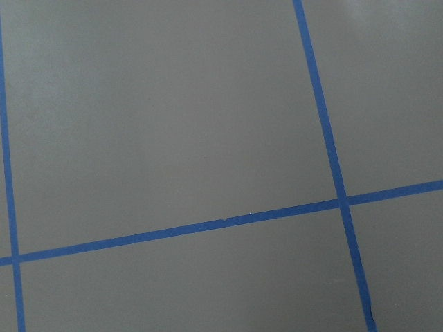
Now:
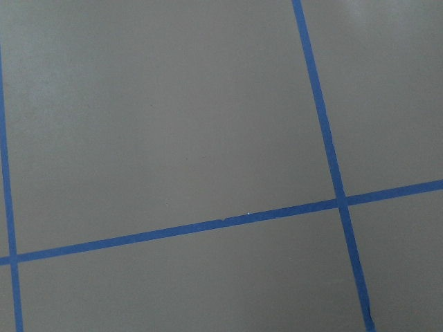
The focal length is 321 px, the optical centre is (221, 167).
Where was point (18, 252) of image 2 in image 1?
[20, 253]
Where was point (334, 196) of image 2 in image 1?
[335, 196]
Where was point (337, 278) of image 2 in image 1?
[338, 278]
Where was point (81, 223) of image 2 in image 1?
[83, 223]
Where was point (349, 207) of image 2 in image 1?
[350, 207]
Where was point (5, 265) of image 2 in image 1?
[7, 266]
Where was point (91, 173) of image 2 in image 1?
[92, 174]
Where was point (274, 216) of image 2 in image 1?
[275, 216]
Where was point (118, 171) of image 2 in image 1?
[119, 171]
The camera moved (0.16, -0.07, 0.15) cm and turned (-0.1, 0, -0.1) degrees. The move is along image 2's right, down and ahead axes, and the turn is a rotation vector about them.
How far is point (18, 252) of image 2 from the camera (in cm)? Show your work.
Same point in image 1: (20, 253)
Lens distortion: small
Without the rotation = (20, 253) rotated by (0.1, 0, 0.1) degrees = (20, 252)
Disparity in x = 20 - 18 = 2 px, too small to triangulate
Estimated depth ≈ 40.6 cm
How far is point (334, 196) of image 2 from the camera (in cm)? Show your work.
Same point in image 1: (335, 196)
Lens distortion: small
Without the rotation = (335, 196) rotated by (0.1, 0, 0.1) degrees = (335, 196)
Disparity in x = 335 - 334 = 1 px, too small to triangulate
Estimated depth ≈ 35.9 cm
